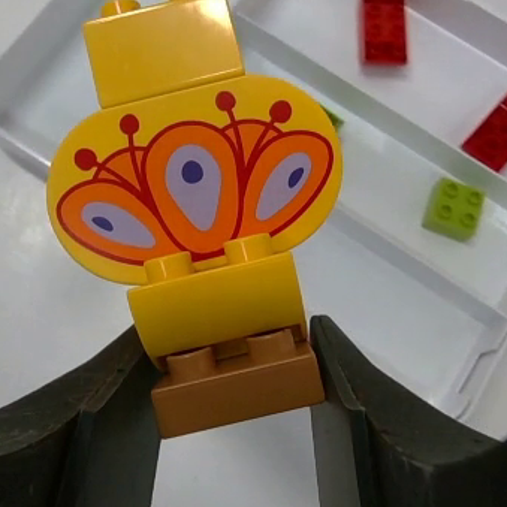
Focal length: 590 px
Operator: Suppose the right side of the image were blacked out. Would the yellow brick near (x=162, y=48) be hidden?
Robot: no
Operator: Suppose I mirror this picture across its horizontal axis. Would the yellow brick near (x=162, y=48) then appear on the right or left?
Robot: left
